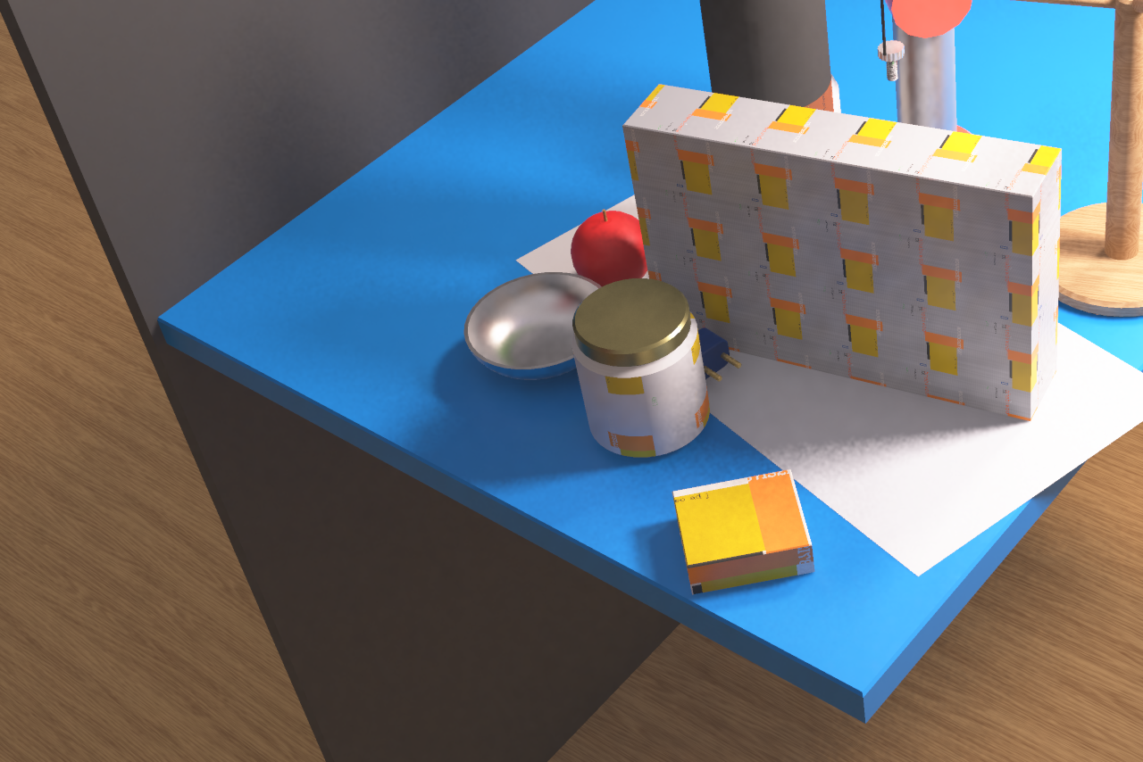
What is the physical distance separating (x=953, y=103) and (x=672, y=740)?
1065 mm

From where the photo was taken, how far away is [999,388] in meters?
1.172

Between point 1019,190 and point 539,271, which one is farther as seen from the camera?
point 539,271

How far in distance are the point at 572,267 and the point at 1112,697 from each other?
1068 mm

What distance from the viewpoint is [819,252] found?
1.175 meters

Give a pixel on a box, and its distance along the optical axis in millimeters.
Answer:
(855,243), 1153 millimeters

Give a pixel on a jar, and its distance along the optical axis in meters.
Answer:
(640, 368), 1.158 meters

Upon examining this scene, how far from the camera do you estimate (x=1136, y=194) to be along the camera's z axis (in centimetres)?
123.0

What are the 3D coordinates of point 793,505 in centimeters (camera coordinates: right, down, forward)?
(14.5, 8.1, 112.0)

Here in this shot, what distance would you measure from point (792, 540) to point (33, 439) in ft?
6.559

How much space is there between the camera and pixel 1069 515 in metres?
2.319

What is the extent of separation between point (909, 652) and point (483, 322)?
0.440 m

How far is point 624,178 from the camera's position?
1480 millimetres

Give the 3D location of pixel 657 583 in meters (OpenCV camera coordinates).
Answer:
(0.056, 0.133, 1.126)

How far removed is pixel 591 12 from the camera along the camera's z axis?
1.705m

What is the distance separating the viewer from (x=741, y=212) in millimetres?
1188

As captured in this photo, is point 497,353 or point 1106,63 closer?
point 497,353

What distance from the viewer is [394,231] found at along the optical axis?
147.8 cm

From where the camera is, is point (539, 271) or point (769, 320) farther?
point (539, 271)
